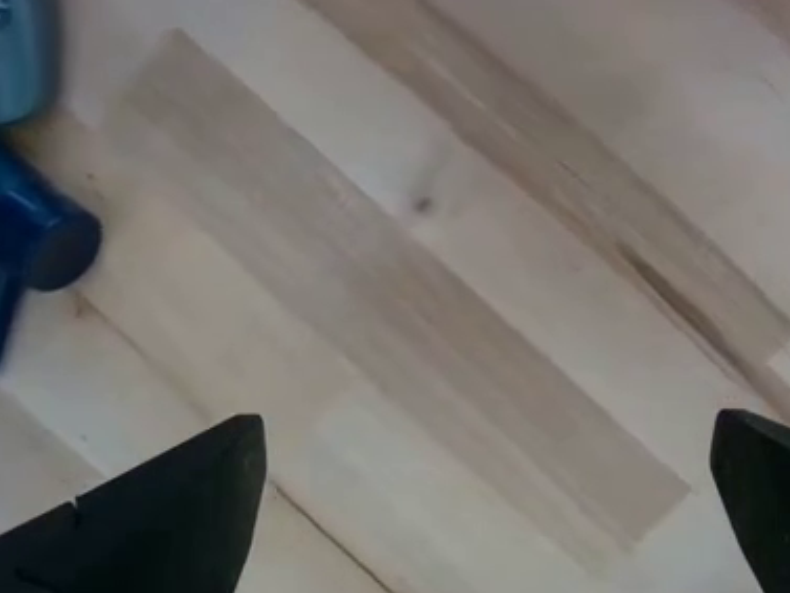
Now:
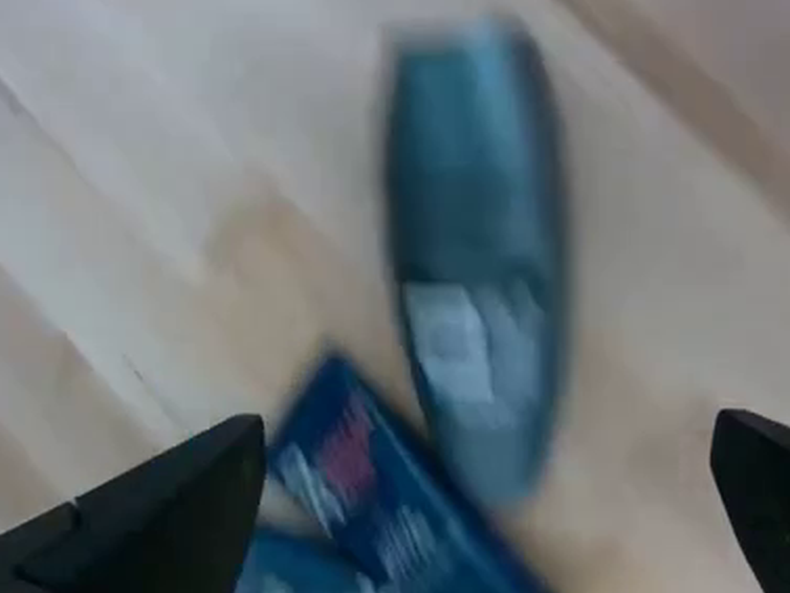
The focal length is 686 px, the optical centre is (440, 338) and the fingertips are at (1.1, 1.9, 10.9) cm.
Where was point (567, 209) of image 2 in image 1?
out of view
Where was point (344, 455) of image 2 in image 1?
out of view
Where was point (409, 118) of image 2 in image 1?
out of view
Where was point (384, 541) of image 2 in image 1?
out of view
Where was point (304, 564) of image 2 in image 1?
out of view
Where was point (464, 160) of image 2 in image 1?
out of view
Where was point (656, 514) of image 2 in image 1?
[161, 143]
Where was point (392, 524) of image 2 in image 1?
out of view
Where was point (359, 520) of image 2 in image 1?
out of view
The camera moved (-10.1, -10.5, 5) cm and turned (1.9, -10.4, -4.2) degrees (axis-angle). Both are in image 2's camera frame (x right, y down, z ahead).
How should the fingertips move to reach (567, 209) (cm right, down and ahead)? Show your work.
Match in image 1: out of view, so can't triangulate
Depth by eye ≈ 17.7 cm
Right of the camera = (x - centre x) · depth / focal length = (567 - 440) · 17.7 / 686 = 3.3 cm
Down from the camera = (y - centre y) · depth / focal length = (209 - 338) · 17.7 / 686 = -3.3 cm
From the fingertips = (right, down, depth) - fingertips = (3.3, -3.3, 17.7) - (1.1, 1.9, 10.9) = (2.2, -5.2, 6.8) cm
Is that point where the fingertips would close? no
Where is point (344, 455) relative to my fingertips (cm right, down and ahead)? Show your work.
Match in image 1: out of view, so can't triangulate
Depth by eye ≈ 18.7 cm
Right of the camera = (x - centre x) · depth / focal length = (344 - 440) · 18.7 / 686 = -2.6 cm
Down from the camera = (y - centre y) · depth / focal length = (455 - 338) · 18.7 / 686 = 3.2 cm
From the fingertips = (right, down, depth) - fingertips = (-2.6, 3.2, 18.7) - (1.1, 1.9, 10.9) = (-3.7, 1.3, 7.8) cm
Is that point where the fingertips would close? no
